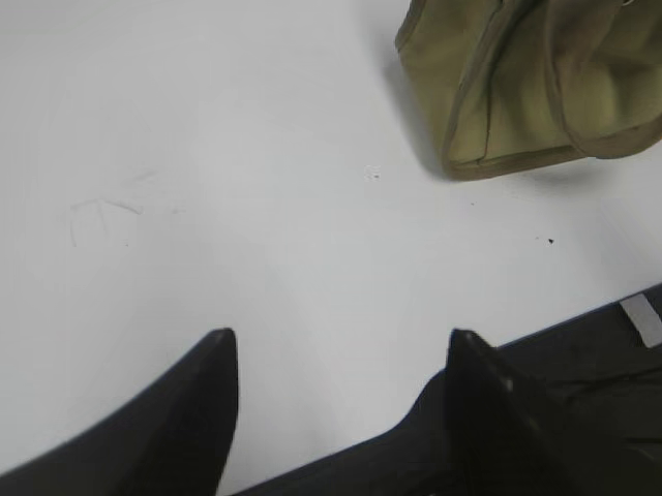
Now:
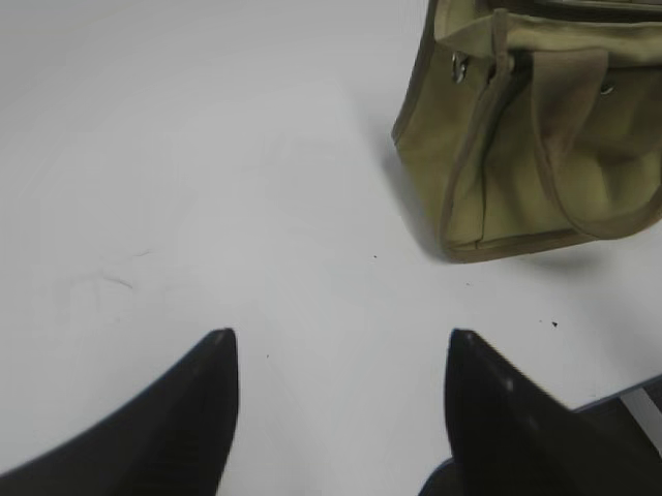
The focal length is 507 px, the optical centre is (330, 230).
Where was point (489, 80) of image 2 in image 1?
[502, 1]
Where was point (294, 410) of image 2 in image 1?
[299, 329]
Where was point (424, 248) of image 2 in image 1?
[425, 165]
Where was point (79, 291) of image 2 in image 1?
[82, 217]
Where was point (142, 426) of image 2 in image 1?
on the gripper
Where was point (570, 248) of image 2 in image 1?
[573, 162]
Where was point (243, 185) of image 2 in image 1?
[238, 99]
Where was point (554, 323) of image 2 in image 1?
[551, 240]
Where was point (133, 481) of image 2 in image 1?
on the gripper
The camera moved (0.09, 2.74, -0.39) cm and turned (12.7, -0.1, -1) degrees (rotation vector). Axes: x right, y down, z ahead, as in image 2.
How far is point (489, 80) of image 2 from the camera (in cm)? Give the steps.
In image 1: (502, 1)
Lens distortion: small
Without the rotation = (502, 1) rotated by (-12.7, 0.1, 1) degrees = (494, 129)
Shift in y = 129 - 80 = 49 px
Pixels from centre = 129 - 230 = -101 px
Depth = (focal length * move down - pixels from centre * move ahead) / shift = (507 * 2.74 - (-101) * (-0.39)) / 49 = (1389.18 - 39.39) / 49 = 1349.79 / 49 = 27.5 cm
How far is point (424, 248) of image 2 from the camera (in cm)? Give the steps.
In image 1: (425, 165)
Lens distortion: small
Without the rotation = (425, 165) rotated by (-12.7, 0.1, 1) degrees = (426, 280)
Shift in y = 280 - 248 = 32 px
Pixels from centre = 280 - 230 = 50 px
Depth = (focal length * move down - pixels from centre * move ahead) / shift = (507 * 2.74 - 50 * (-0.39)) / 32 = (1389.18 - (-19.5)) / 32 = 1408.68 / 32 = 44.0 cm
